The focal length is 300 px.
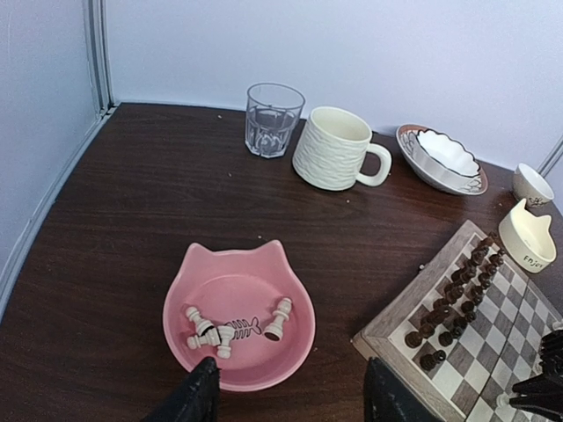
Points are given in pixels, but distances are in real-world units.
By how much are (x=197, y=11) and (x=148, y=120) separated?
20.6 centimetres

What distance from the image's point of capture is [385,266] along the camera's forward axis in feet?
1.14

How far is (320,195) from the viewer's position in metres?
0.41

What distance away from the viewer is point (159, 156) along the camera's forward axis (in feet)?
1.30

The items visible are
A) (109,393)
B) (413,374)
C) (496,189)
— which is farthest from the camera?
(496,189)

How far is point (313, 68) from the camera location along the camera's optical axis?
49.3 cm

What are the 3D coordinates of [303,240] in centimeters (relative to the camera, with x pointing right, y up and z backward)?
(1.6, -2.5, -34.9)

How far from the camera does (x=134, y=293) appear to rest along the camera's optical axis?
0.26m

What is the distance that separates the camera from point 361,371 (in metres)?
0.25

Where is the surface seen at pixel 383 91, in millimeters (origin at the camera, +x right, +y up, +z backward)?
(188, 254, -533)

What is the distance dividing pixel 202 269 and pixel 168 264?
0.181 ft

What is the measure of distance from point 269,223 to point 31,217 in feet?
1.09

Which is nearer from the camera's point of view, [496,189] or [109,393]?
[109,393]

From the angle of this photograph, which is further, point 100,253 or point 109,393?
point 100,253

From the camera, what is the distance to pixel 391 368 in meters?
0.24

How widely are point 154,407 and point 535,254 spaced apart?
0.56m

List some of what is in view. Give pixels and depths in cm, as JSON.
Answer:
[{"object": "pink cat-eared dish", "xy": [229, 286], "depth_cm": 27.8}]

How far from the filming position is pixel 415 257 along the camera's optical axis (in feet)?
1.20
